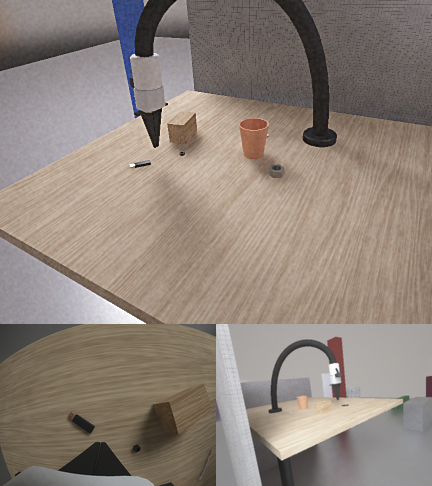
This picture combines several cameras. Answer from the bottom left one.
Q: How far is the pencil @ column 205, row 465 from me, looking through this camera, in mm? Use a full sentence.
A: The pencil @ column 205, row 465 is at a depth of 163 mm.
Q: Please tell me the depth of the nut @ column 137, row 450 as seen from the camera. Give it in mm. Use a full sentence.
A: The range from the camera to the nut @ column 137, row 450 is 175 mm.
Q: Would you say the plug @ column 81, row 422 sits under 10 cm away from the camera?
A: No
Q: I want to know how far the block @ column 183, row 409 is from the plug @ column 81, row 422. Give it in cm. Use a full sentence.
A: The estimated distance from the plug @ column 81, row 422 to the block @ column 183, row 409 is 17 cm.
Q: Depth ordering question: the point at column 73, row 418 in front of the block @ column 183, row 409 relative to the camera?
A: No
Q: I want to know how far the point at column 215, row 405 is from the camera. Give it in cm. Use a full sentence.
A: From the viewpoint of this photo, the point at column 215, row 405 is 18 cm away.
